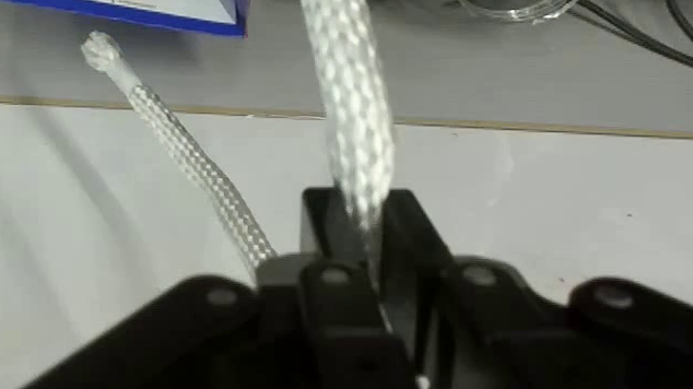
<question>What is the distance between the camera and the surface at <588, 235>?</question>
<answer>21.9 inches</answer>
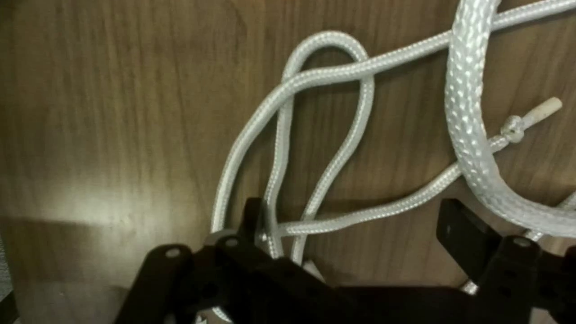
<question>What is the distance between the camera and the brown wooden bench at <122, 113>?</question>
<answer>5.7 inches</answer>
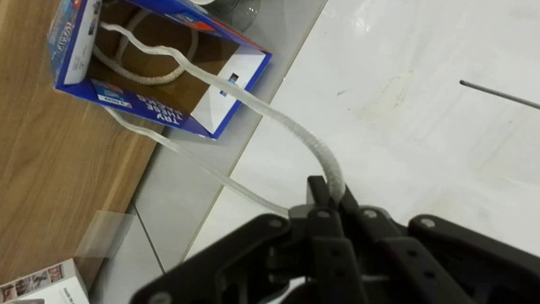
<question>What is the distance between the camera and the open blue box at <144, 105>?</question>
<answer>19.7 inches</answer>
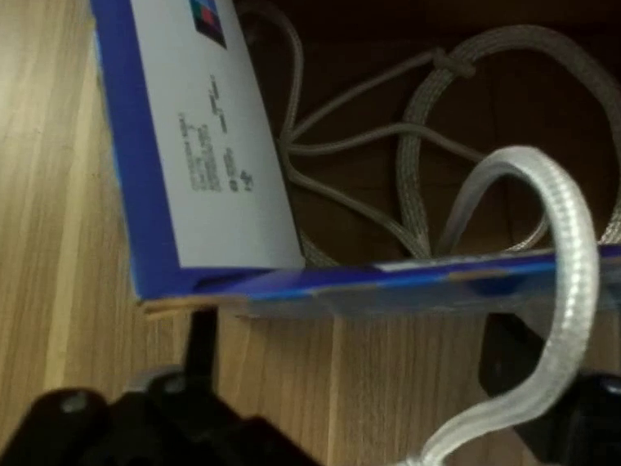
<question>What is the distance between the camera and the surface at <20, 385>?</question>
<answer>12.9 inches</answer>
